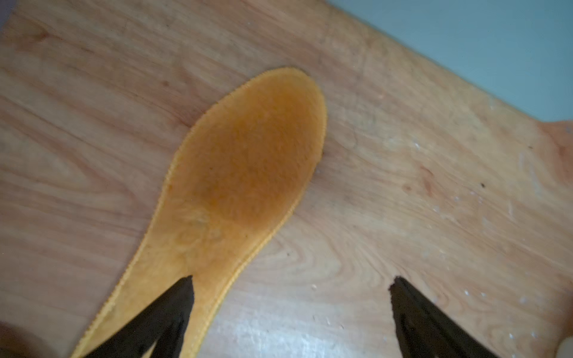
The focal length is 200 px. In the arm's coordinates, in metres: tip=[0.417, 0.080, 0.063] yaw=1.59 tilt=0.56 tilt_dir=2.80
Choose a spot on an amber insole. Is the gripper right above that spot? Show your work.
Amber insole: at (247, 157)
Going straight down, the gripper lands at: (275, 253)
Offset right in the image ≈ -0.020 m
Offset up in the image ≈ 0.062 m
Image right, in the arm's axes = (cos(yaw), sin(yaw)) = (cos(1.59), sin(1.59)) = (-0.019, 1.000)
Image up, in the arm's axes = (-sin(yaw), cos(yaw)) = (-1.000, -0.019)
Move = offset right * image right + offset up * image up = -0.020 * (-0.019, 1.000) + 0.062 * (-1.000, -0.019) = (-0.062, -0.021) m
Goal = tip + move = (0.417, 0.080) + (-0.062, -0.021) = (0.355, 0.059) m
Distance to move = sqrt((-0.062)^2 + (-0.021)^2) = 0.065 m
Lined up (within 0.02 m)? 0.065 >= 0.02, so no
